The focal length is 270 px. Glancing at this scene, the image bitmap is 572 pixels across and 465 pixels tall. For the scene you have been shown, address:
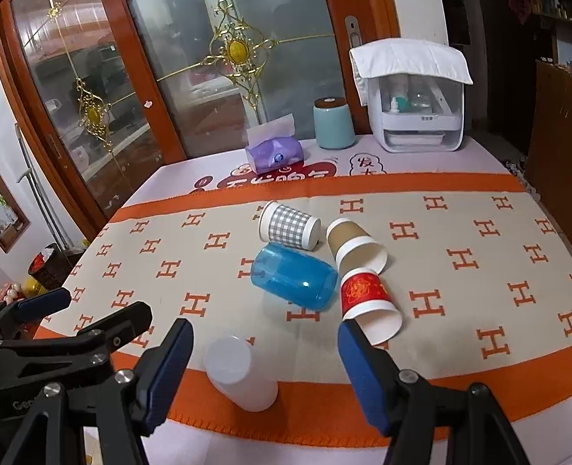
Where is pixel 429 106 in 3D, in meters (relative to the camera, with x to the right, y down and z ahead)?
(0.369, -0.324, 0.554)

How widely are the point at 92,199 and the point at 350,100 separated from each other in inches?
52.14

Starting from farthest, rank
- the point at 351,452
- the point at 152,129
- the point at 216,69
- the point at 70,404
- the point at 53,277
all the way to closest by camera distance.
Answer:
the point at 53,277 > the point at 152,129 > the point at 216,69 > the point at 351,452 > the point at 70,404

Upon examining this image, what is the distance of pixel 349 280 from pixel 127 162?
71.01 inches

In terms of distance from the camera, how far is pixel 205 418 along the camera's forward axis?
25.2cm

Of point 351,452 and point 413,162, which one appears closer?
point 351,452

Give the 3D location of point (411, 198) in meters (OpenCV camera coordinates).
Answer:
(0.254, -0.071, 0.494)

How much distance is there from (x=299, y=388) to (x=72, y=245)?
66.31 inches

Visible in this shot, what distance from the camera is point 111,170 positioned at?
56.78 inches

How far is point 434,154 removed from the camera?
0.619 meters

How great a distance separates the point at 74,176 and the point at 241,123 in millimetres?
961

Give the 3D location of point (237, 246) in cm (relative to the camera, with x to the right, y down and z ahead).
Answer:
(-8.8, 2.6, 48.0)

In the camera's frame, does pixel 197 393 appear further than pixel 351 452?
Yes

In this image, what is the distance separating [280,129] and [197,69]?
383mm

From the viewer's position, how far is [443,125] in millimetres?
560

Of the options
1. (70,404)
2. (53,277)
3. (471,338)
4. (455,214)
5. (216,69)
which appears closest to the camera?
(70,404)

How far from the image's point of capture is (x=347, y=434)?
217 millimetres

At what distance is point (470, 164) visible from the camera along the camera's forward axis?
557 millimetres

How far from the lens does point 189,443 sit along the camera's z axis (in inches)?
8.91

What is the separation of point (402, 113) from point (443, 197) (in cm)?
23.5

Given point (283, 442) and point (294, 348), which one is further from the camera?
point (294, 348)

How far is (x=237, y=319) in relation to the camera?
1.182 feet

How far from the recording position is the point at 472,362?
9.37 inches
